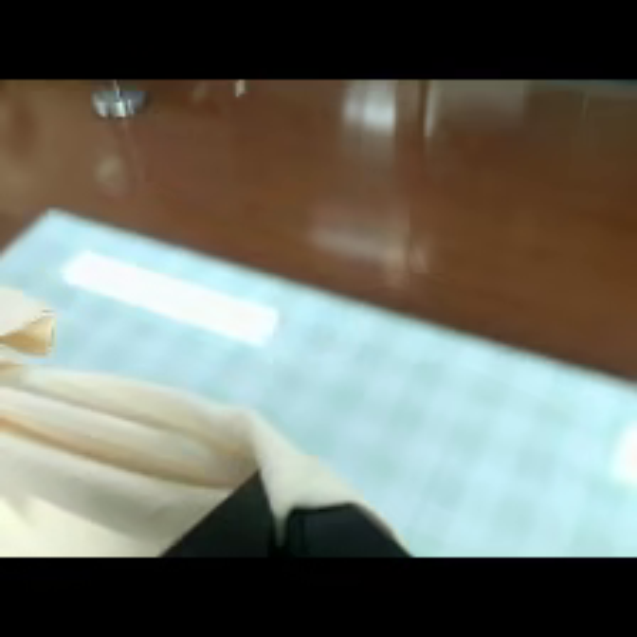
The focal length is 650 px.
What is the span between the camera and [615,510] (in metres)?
0.671

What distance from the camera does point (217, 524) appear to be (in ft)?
0.486

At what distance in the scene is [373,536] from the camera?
143mm

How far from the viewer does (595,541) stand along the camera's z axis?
655 mm

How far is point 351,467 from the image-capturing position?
727mm

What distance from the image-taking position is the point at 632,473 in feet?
2.274

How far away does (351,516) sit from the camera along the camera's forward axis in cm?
15.0
